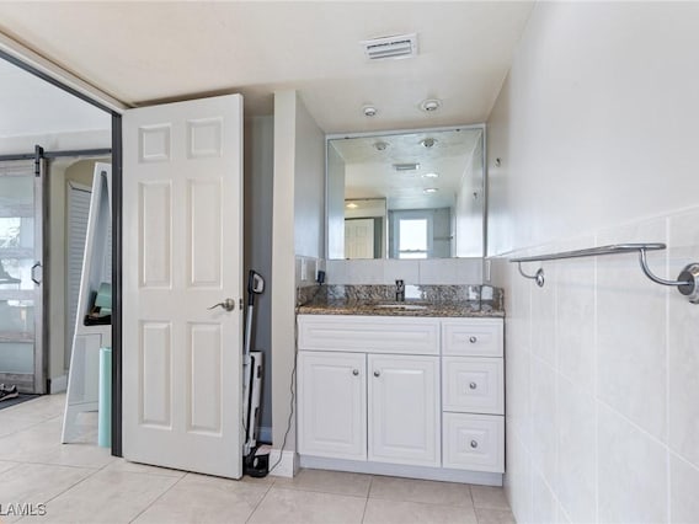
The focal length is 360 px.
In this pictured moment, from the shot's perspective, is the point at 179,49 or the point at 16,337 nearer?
the point at 179,49

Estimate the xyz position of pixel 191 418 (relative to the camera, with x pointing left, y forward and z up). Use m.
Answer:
(0.95, 2.17, -0.94)

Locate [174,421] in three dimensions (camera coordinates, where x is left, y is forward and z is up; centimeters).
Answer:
(106, 218, -96)

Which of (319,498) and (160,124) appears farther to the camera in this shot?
(160,124)

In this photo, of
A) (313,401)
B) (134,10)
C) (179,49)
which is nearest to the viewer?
(134,10)

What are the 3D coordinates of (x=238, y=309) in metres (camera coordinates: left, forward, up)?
(0.65, 2.11, -0.28)

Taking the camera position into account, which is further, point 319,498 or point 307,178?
point 307,178

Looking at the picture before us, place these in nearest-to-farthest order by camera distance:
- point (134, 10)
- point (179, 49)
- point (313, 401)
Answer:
1. point (134, 10)
2. point (179, 49)
3. point (313, 401)

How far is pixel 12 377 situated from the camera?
3.52m

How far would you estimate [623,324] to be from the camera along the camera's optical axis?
82 cm

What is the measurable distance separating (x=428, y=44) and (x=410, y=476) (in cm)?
232

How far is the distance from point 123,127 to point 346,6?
168 centimetres

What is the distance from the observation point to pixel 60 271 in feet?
11.6

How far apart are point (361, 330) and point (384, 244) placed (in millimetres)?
887

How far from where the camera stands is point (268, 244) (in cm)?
256

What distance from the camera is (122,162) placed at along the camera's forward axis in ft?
7.67

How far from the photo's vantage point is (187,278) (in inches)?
86.4

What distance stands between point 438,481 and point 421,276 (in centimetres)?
132

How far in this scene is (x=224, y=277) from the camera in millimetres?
2122

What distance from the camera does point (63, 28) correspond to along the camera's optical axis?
1.65 meters

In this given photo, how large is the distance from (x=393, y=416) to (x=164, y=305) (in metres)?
1.53

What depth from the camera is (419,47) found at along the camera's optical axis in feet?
5.67

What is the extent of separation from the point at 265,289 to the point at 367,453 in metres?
1.25
